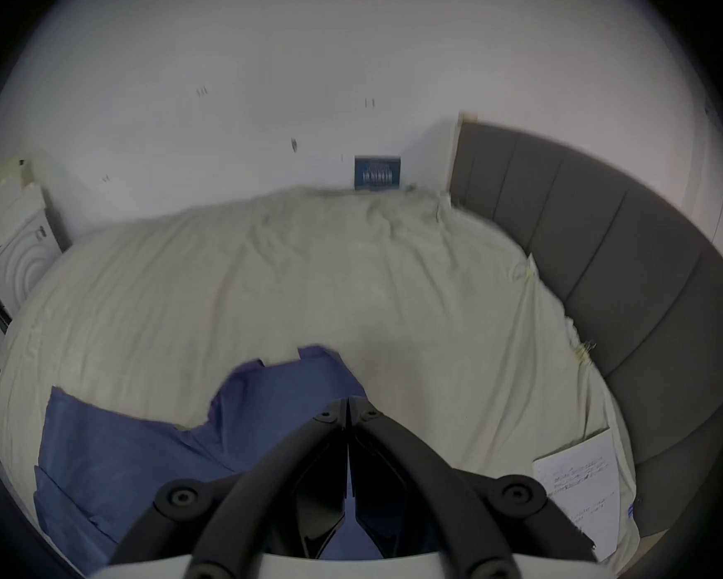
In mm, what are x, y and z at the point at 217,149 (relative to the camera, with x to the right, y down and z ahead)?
(-531, -530, 675)

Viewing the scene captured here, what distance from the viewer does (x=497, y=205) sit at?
1.663 ft

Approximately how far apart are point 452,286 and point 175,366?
0.444 m

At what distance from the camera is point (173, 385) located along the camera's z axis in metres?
0.232

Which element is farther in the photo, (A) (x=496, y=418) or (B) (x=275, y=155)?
(B) (x=275, y=155)

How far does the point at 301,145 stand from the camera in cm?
73.6

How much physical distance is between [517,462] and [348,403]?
0.247 metres

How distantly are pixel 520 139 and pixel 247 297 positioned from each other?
0.649 m

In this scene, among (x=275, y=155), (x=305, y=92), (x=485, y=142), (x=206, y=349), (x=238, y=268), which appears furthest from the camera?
(x=275, y=155)

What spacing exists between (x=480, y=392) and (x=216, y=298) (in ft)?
1.360

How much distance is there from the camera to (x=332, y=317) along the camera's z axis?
1.082 ft

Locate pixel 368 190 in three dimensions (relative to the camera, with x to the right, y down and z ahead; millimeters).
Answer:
(24, -325, 731)

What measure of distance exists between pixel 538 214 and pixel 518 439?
0.407 metres

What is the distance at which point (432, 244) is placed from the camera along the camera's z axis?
0.467m

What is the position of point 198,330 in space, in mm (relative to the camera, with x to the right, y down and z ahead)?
(-248, 61, 299)

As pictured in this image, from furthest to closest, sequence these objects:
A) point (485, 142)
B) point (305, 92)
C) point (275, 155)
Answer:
point (275, 155)
point (305, 92)
point (485, 142)

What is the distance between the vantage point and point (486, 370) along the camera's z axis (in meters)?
0.263

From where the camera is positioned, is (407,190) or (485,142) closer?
(485,142)

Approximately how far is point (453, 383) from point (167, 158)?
1154 mm

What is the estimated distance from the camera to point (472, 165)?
59.5 centimetres

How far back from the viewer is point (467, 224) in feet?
1.730

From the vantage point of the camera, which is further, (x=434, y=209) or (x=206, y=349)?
(x=434, y=209)

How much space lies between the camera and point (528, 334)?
290 millimetres
